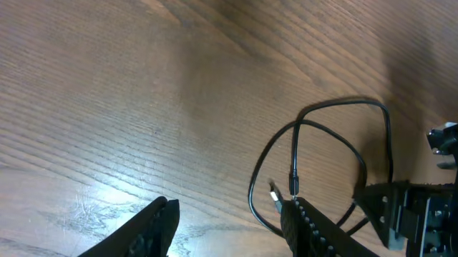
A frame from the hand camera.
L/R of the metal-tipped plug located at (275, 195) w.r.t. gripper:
Right
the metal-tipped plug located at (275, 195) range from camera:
274 mm
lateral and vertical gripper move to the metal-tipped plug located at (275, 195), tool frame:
Right: 54 mm and down: 119 mm
